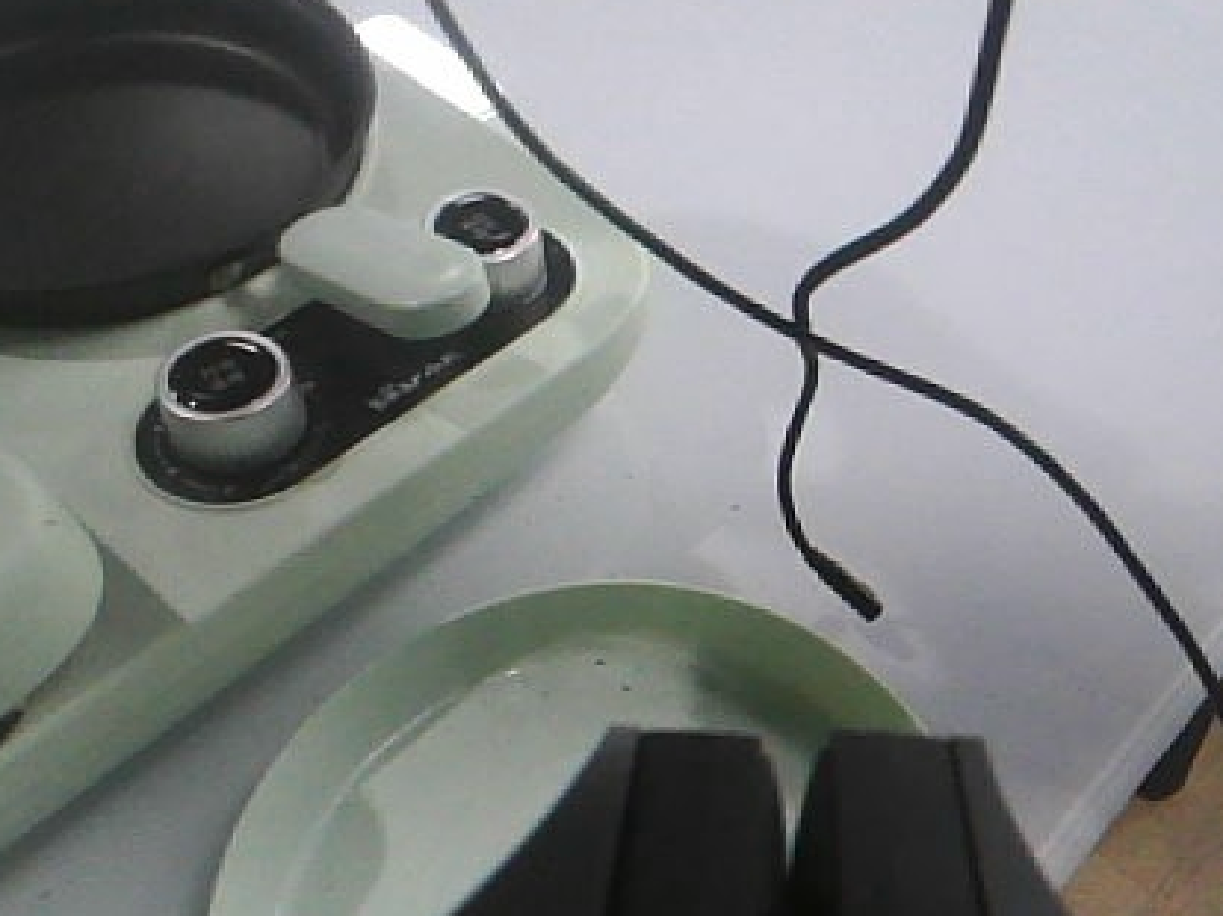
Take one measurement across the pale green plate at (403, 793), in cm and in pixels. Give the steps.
True size ≈ 16.3 cm
Edge pixels: (212, 901), (808, 633)
Size in the image = √((808 − 212)² + (901 − 633)²) = 653 px
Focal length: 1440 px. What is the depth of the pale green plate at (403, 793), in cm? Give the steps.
Distance from the camera = focal length × true size ÷ size in the image = 1440 × 16.3 ÷ 653 = 35.9 cm
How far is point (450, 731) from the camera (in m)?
0.39
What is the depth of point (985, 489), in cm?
47.0
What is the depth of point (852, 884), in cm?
9.2
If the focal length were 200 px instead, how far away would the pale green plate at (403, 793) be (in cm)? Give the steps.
Distance from the camera = focal length × true size ÷ size in the image = 200 × 16.3 ÷ 653 = 5.0 cm
